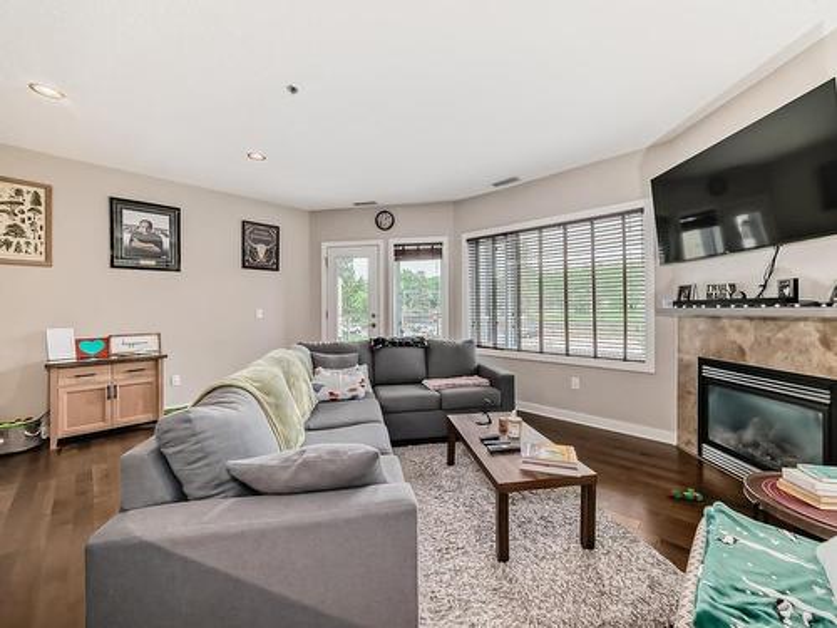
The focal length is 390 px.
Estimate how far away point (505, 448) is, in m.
2.062
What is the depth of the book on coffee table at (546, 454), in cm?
182.8
